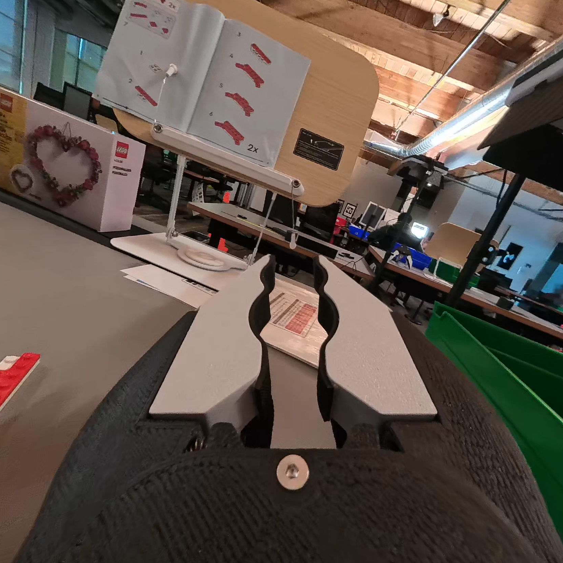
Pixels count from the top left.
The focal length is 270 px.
Between point column 218, row 322 and point column 214, row 241, the object deeper in the scene is point column 214, row 241.
Of point column 8, row 443 and point column 369, row 96, nearest the camera position is point column 8, row 443.
The estimated depth of point column 326, row 170 from the camera is 40.5 cm.
Point column 108, row 281 sits 30.3 cm from the camera.
The depth at point column 336, row 284 is 10.9 cm.
